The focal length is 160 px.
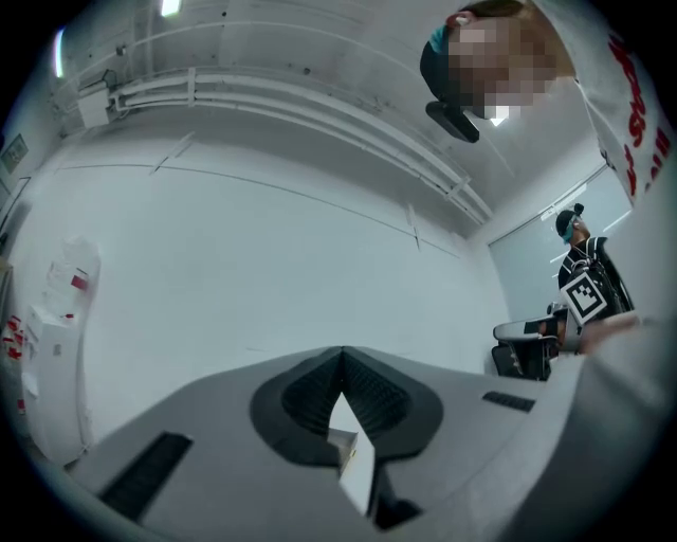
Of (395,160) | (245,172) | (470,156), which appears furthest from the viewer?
(470,156)

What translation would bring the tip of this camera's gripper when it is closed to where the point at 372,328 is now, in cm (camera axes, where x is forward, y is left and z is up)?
(78.1, -19.0, -28.9)

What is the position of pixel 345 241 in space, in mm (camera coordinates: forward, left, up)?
(1057, -42, 191)

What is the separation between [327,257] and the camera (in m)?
0.954

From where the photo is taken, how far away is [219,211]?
2.575 ft

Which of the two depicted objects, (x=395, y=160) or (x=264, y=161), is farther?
(x=395, y=160)

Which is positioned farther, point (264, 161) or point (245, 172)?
point (264, 161)

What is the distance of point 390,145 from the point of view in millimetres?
1114

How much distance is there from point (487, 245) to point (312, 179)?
236.0cm

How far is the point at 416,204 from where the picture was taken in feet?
5.643

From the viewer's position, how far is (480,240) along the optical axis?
71.37 inches

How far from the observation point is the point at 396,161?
123.3 centimetres

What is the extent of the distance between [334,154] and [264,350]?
6.048 feet

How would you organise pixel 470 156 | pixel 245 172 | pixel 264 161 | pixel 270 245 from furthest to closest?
1. pixel 470 156
2. pixel 264 161
3. pixel 245 172
4. pixel 270 245

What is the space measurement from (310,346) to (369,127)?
1596mm

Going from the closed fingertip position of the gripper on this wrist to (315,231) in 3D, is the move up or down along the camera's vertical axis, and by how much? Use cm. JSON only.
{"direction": "up", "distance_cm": 30.2}

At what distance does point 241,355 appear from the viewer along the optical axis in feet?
1.933

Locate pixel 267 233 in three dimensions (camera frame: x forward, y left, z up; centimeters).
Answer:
(85.8, 41.3, 21.2)

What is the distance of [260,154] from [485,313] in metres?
2.940

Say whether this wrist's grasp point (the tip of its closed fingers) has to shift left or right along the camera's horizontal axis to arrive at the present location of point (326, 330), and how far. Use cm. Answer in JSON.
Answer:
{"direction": "left", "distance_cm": 7.3}

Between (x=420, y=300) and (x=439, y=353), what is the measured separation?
44.3 cm

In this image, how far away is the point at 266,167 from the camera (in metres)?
1.055

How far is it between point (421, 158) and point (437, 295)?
126.0 centimetres

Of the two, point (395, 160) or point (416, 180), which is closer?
point (395, 160)

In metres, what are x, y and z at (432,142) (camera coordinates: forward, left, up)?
(1.319, -1.017, 1.401)

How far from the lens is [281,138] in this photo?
128.4 centimetres

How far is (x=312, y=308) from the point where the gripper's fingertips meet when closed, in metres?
0.724
